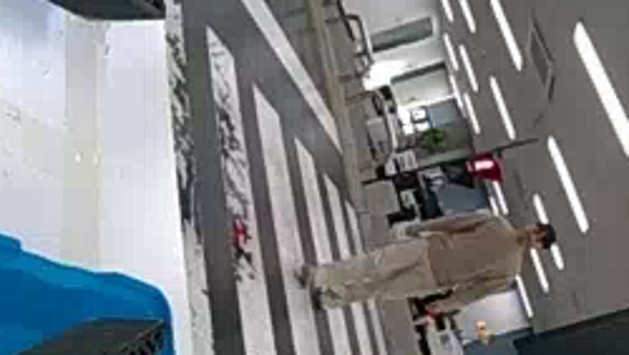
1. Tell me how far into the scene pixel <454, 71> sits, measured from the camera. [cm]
~701.2 cm
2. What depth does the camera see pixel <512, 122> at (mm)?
~6922 mm
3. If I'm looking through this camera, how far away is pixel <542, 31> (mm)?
~5671 mm
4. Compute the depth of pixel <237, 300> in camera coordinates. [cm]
~272.9 cm
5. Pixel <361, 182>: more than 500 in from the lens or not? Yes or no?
No
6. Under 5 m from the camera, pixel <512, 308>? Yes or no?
No
